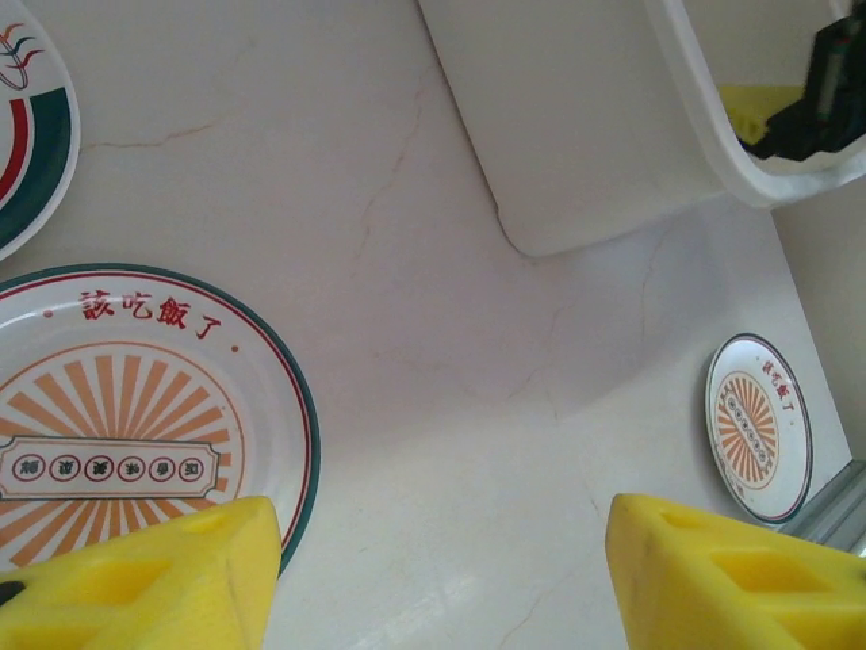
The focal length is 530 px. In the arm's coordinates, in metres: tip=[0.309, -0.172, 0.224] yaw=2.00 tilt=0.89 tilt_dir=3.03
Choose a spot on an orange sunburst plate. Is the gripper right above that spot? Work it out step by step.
Orange sunburst plate: at (122, 434)
Going straight down, the gripper lands at: (218, 495)
Gap right in the image ≈ -0.046 m
Gap up in the image ≈ 0.028 m
Image right, in the arm's axes = (cos(yaw), sin(yaw)) = (cos(2.00), sin(2.00)) = (-0.416, 0.909)
Image up, in the arm's axes = (-sin(yaw), cos(yaw)) = (-0.909, -0.416)
Move = gap right × image right + gap up × image up = -0.046 × (-0.416, 0.909) + 0.028 × (-0.909, -0.416) = (-0.006, -0.053) m
Target = tip + move = (0.309, -0.172) + (-0.006, -0.053) = (0.303, -0.225) m
Length of the move = √((-0.006)² + (-0.053)²) = 0.053 m
Lined up (within 0.02 m)? 0.053 ≥ 0.02, so no
